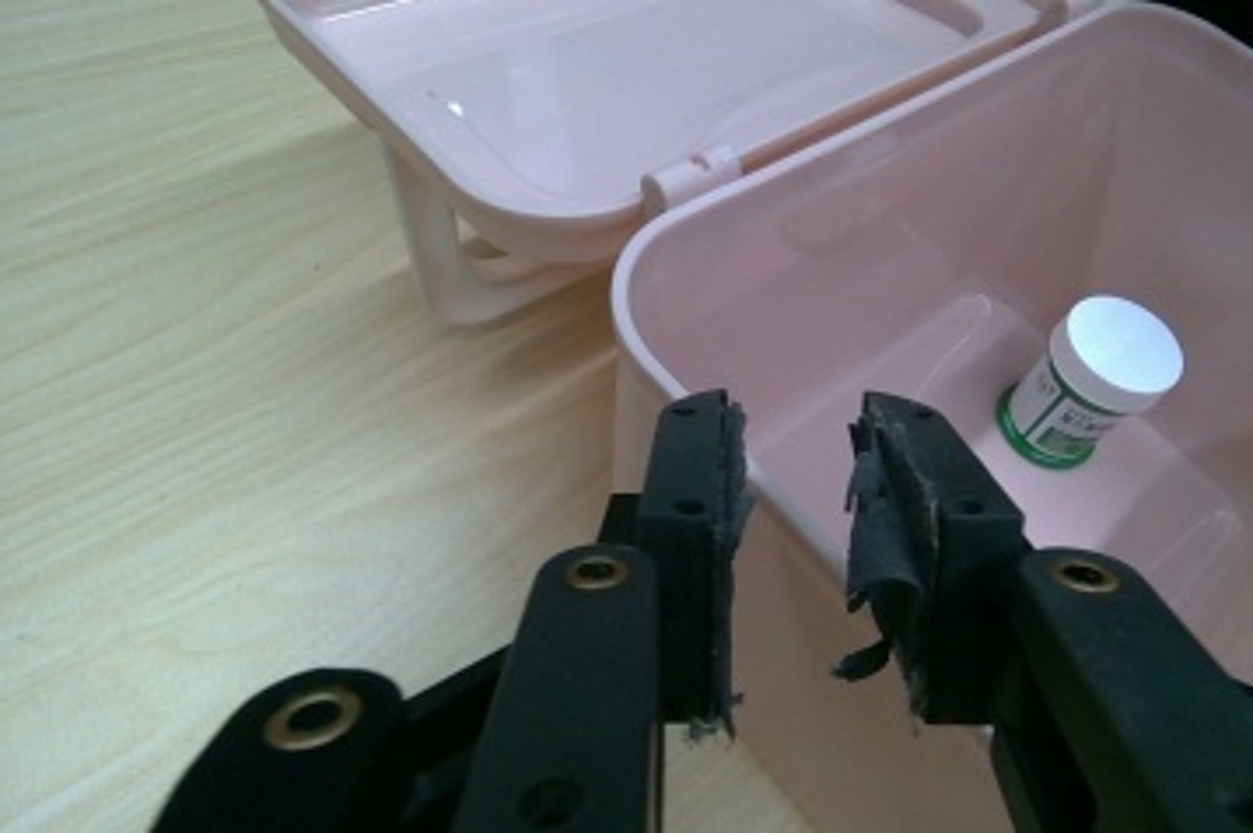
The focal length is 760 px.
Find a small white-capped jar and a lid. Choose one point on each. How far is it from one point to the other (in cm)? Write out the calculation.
Small white-capped jar: pixel (1111, 365), depth ≈ 24.2 cm
Lid: pixel (547, 96), depth ≈ 21.8 cm
Gap across the image ≈ 19.0 cm
Depth gap = 24.2 - 21.8 = 2.4 cm
Total distance = √(gap across the image² + depth gap²) = √(19.0² + 2.4²) = 19.2 cm
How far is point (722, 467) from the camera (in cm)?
8.9
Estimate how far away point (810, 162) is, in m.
0.164
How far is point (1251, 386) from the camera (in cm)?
26.4
